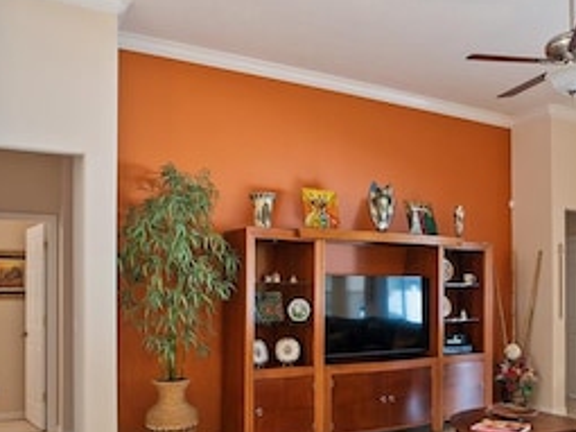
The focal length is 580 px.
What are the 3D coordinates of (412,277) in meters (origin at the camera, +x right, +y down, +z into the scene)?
(1.17, 0.57, 5.25)

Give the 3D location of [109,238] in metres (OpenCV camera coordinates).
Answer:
(-1.15, 0.18, 4.13)

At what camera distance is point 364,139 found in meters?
5.71

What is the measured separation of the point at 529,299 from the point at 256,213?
3158 millimetres

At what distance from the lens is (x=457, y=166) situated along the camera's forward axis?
6139mm

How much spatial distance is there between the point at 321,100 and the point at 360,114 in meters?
0.42

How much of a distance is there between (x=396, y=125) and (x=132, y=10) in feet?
8.61

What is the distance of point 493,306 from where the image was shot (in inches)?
231

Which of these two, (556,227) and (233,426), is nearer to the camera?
(233,426)

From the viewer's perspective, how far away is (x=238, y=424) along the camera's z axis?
4.52 metres

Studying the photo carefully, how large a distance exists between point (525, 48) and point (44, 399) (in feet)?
17.6

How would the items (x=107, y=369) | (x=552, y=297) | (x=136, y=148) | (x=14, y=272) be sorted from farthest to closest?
(x=14, y=272) > (x=552, y=297) > (x=136, y=148) > (x=107, y=369)

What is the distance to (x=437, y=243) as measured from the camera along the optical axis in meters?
5.17

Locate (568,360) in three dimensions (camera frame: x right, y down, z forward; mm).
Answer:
(3492, 1786, 6672)

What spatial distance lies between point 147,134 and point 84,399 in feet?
6.70

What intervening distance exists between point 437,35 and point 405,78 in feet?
3.13

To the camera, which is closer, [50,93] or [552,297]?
[50,93]

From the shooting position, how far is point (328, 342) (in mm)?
4814

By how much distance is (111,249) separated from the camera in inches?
163

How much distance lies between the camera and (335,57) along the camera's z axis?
507cm

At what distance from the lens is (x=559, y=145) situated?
19.8 ft

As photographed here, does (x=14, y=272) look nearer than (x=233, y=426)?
No

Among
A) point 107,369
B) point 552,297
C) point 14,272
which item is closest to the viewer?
point 107,369
